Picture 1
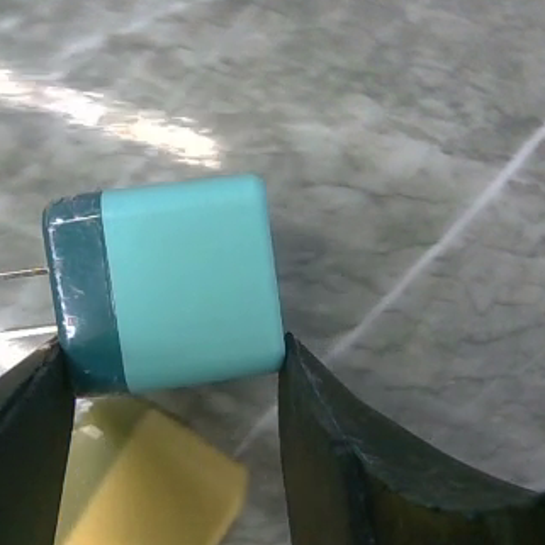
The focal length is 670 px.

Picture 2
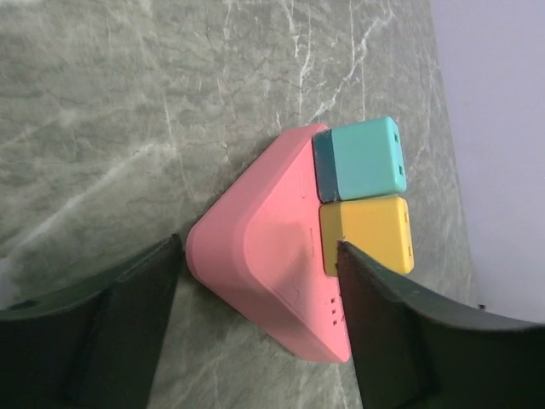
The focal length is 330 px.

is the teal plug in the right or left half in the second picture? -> Right
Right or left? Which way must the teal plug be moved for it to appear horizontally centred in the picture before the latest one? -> Right
